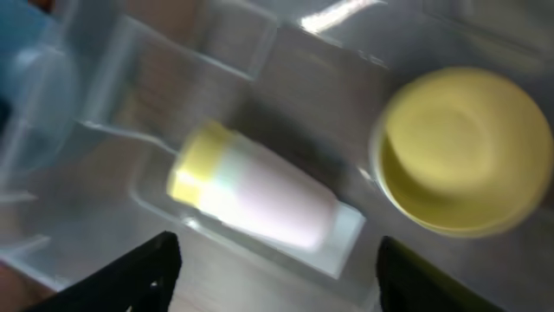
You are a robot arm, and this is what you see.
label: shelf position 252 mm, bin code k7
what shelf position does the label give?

the label says 252 mm.

depth of the point at (x=464, y=152)
[centimeters]

Approximately 25.0 cm

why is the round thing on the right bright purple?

it's not purple, it's yellow.

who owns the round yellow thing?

can't tell from a photo

Find the depth of point (x=409, y=46). [centimeters]

Approximately 27.4 cm

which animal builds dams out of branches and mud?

beavers build dams out of branches and mud.

For point (x=208, y=113) and point (x=441, y=106), whose distance to the camera is larger?

Point (x=208, y=113)

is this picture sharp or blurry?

it's pretty blurry, with soft edges all over.

